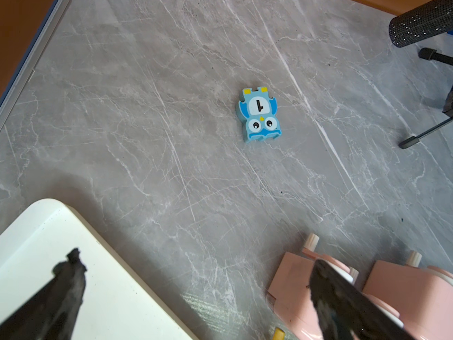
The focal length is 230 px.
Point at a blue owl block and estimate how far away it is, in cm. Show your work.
Location: (256, 107)
Opposite edges: (253, 90), (261, 140)
Span in pixels = √((261 − 253)² + (140 − 90)²) = 51 px
True span ≈ 6.6 cm
Distance = focal length × true span / span in pixels = 230 × 6.6 / 51 = 29.8 cm
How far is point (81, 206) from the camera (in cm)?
28.6
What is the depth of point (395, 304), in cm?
24.3
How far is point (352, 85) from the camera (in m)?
0.36
